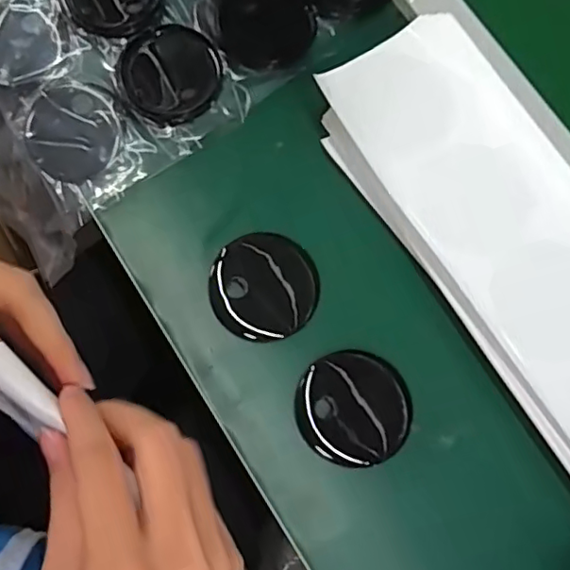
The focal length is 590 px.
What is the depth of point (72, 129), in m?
0.433
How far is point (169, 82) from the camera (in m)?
0.444
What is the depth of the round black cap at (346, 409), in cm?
40.5
